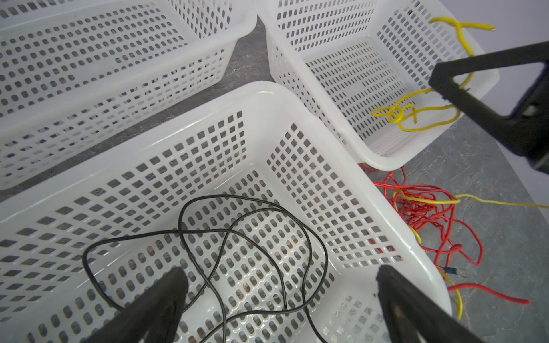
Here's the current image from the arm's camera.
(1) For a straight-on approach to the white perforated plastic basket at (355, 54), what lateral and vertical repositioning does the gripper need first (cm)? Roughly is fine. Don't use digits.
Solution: Right by seventeen centimetres and up by eleven centimetres.
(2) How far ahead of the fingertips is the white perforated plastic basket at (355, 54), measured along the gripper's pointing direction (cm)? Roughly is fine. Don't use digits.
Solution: Thirty-nine centimetres.
